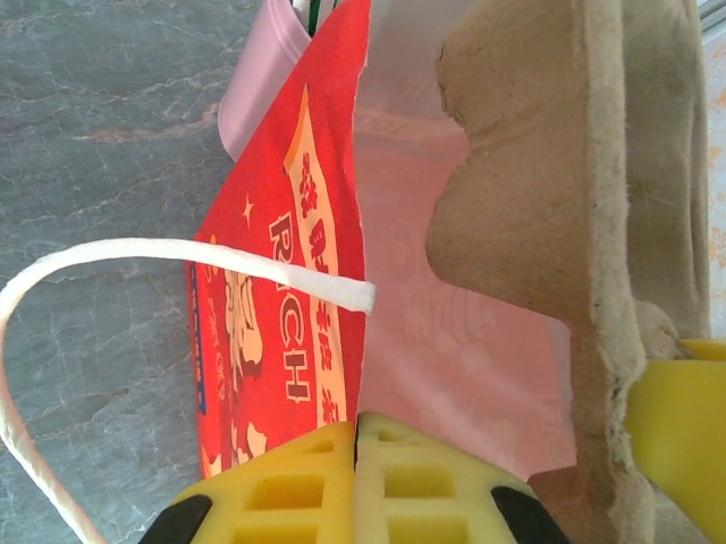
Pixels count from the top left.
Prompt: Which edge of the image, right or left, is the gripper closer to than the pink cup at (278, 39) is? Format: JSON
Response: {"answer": "right"}

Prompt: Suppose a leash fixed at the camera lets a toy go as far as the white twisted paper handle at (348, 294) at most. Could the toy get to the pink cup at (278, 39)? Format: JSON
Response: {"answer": "no"}

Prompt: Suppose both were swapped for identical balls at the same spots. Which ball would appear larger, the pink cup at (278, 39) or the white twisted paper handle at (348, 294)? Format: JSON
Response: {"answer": "the white twisted paper handle"}

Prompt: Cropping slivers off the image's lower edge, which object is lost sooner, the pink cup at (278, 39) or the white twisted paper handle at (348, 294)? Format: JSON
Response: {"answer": "the white twisted paper handle"}

